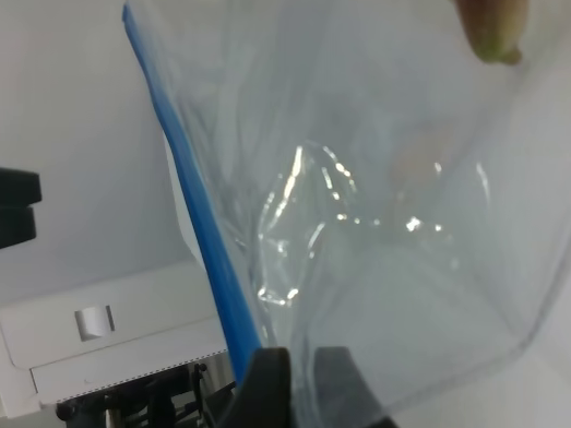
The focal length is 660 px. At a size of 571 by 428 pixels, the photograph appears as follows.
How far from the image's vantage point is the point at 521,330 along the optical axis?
24.7 centimetres

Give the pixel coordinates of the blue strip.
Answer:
[186, 191]

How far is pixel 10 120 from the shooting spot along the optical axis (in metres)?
0.74

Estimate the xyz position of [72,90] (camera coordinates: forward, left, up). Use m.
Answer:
(0.742, 0.239, 0.139)

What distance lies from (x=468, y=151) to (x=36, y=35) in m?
0.57

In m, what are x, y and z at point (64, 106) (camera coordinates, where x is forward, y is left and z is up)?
(0.752, 0.251, 0.122)

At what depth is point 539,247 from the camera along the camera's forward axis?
0.23m

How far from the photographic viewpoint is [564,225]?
22.3cm

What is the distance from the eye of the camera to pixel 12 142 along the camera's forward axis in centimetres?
76.1

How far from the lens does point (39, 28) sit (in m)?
0.69

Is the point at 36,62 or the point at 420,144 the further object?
the point at 36,62

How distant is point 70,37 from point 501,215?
1.904 feet

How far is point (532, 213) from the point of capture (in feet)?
0.77

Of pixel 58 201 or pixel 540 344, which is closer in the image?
pixel 540 344

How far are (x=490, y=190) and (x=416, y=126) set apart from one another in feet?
0.16

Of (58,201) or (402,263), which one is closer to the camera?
(402,263)

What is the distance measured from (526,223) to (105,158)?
2.159ft

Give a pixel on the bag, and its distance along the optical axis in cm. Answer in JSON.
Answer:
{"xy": [388, 180], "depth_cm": 29.9}

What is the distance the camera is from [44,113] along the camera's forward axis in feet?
2.46
